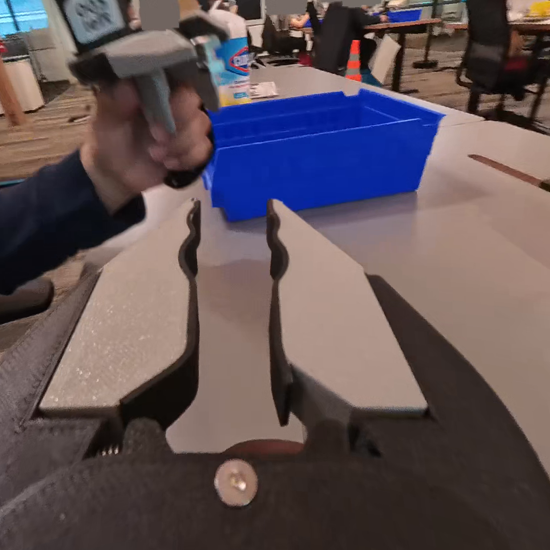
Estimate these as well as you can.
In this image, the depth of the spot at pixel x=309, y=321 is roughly 8.3 centimetres.
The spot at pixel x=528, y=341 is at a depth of 29.8 centimetres.
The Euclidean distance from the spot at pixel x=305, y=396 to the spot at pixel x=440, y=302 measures 29.1 centimetres.
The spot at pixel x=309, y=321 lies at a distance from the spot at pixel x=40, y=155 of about 413.0 centimetres.
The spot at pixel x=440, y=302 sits 33.2 centimetres from the camera.
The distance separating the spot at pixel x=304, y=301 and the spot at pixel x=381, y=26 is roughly 464.6 centimetres.
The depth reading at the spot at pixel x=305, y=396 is 7.4 centimetres.
